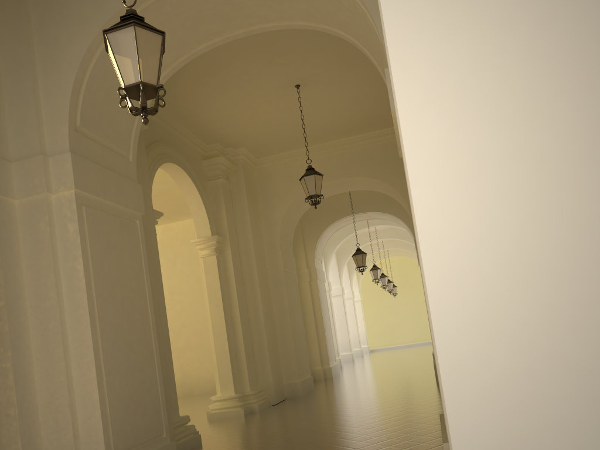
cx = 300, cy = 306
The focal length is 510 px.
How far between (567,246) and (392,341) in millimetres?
39815

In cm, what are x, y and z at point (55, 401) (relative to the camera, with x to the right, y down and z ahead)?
(-268, 104, 564)

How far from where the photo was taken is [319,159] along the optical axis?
1384 centimetres

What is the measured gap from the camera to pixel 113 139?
6.64m

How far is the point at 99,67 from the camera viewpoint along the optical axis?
6.07 metres

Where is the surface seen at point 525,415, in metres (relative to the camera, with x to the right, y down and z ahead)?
(0.18, 0.09, 0.41)

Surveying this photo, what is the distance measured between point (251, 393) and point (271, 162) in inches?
248

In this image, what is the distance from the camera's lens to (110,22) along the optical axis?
576 cm

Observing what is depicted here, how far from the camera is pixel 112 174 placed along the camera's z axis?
6517 mm

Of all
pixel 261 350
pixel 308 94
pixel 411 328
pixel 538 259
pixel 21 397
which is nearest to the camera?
pixel 538 259

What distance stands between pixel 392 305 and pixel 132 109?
1449 inches

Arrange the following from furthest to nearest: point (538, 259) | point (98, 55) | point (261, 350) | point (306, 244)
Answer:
point (306, 244)
point (261, 350)
point (98, 55)
point (538, 259)

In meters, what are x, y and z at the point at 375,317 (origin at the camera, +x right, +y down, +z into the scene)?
(5.85, 0.81, 39.88)

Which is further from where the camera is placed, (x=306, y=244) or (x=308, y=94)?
(x=306, y=244)

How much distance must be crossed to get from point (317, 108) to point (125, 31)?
834 centimetres

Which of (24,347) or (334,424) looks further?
(334,424)

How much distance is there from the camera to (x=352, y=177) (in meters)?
13.7

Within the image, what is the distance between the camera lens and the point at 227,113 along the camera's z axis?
11088 millimetres

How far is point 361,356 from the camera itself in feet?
101

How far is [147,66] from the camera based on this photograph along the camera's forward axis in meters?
3.75

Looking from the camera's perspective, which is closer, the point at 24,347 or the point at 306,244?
the point at 24,347

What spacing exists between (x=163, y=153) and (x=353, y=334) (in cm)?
2186

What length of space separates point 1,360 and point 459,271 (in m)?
6.06
